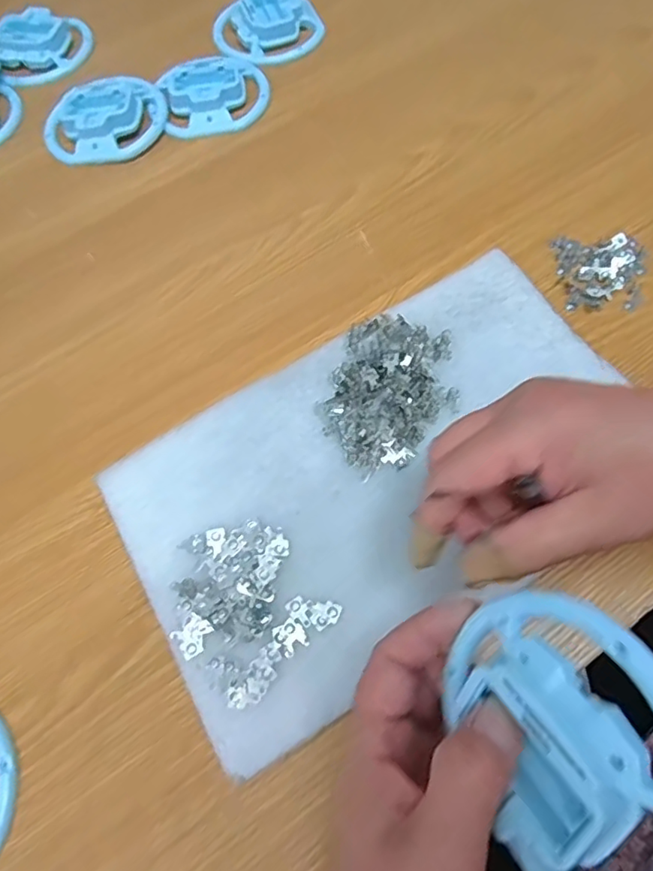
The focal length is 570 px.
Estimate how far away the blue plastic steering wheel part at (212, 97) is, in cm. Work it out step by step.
Opposite edges: (157, 86), (270, 86)
Actual size: about 9.6 cm
Size in the image = 270 - 157 = 113 px
Distance = focal length * actual size / size in the image = 570 * 9.6 / 113 = 48.4 cm
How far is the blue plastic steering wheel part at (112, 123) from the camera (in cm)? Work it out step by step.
Opposite edges: (46, 120), (167, 120)
Actual size: about 10.0 cm
Size in the image = 167 - 46 = 121 px
Distance = focal length * actual size / size in the image = 570 * 10.0 / 121 = 47.1 cm
